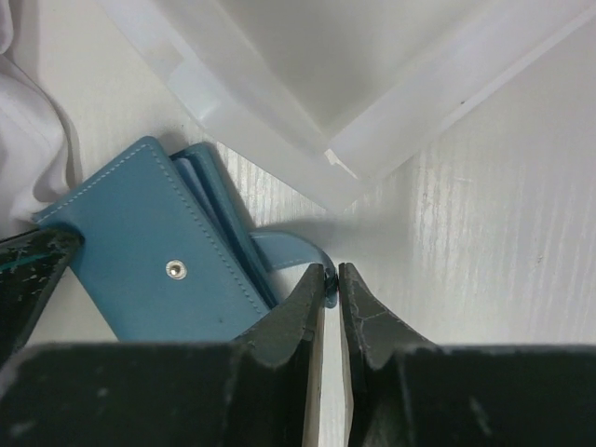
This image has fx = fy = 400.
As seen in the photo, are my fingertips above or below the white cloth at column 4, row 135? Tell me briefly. The fingertips appear below the white cloth at column 4, row 135 in the photo.
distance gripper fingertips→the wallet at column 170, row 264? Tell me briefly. Close to 2.9 inches.
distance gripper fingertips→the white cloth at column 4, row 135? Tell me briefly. Close to 5.9 inches.
